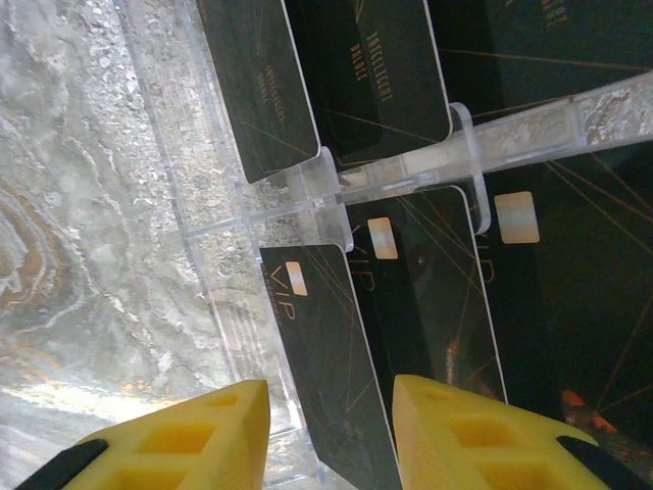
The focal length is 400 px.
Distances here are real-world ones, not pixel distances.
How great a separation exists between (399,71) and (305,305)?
7.1 centimetres

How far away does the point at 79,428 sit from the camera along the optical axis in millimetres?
171

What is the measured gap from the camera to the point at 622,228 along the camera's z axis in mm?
68

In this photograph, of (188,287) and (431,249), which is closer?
(431,249)

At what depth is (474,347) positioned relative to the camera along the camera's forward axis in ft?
0.290

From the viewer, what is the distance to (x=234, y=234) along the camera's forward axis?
0.551ft

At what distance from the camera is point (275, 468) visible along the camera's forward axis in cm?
18.2

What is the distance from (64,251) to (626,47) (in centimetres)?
18.7

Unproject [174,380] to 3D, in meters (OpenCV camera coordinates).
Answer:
(-0.067, 0.059, 0.173)

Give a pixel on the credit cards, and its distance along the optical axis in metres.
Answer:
(388, 83), 0.087 metres

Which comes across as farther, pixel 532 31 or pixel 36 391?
pixel 36 391

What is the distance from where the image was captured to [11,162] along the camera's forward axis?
0.156 meters

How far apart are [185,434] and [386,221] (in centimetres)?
6.4

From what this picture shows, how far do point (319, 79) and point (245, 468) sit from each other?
9.0 centimetres

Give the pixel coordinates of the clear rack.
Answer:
[307,195]

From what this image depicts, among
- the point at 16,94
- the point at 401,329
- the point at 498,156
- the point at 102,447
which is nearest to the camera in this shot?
the point at 102,447

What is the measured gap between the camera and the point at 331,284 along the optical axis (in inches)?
4.27

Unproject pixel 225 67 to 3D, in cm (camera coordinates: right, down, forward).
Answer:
(-3.3, -5.7, 12.7)

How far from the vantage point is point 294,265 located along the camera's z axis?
122mm
